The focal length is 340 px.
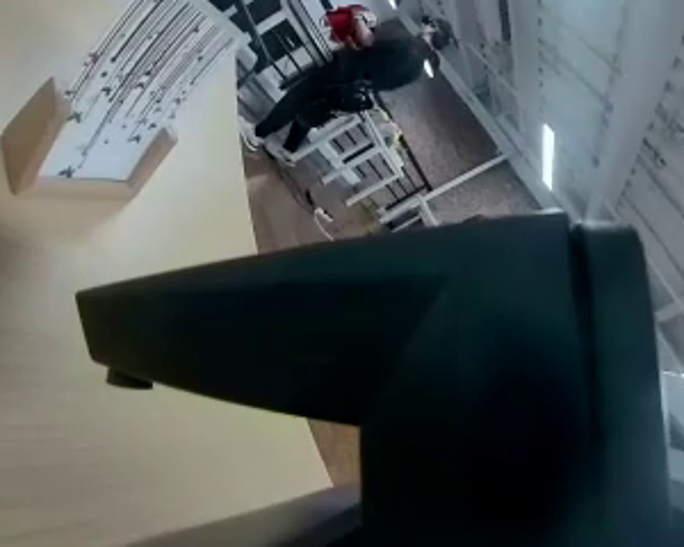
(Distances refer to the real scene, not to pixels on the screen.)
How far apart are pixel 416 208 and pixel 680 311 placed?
3.814m

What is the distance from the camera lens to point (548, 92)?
3611 mm

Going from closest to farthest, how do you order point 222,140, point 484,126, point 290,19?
point 222,140
point 290,19
point 484,126

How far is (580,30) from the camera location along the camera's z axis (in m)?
2.278

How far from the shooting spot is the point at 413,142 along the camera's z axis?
16.113 ft

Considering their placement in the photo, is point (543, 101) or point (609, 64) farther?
point (543, 101)

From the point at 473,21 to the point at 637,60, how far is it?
134.81 inches

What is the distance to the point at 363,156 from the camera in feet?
11.236

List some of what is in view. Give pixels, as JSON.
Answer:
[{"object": "telephone", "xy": [468, 381]}]

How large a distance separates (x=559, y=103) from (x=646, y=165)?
1.621m

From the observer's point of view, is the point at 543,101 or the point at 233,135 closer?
the point at 233,135

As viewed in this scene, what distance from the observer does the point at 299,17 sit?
2.249 meters

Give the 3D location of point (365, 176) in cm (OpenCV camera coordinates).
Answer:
(28.5, -134.2, 482.2)

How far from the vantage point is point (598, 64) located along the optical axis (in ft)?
7.535

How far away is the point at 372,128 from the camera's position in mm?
3475

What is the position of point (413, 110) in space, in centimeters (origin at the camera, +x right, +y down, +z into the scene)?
(93.7, -246.8, 489.7)

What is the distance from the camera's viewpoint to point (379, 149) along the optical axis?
3435 millimetres

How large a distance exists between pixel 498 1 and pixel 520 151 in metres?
2.046
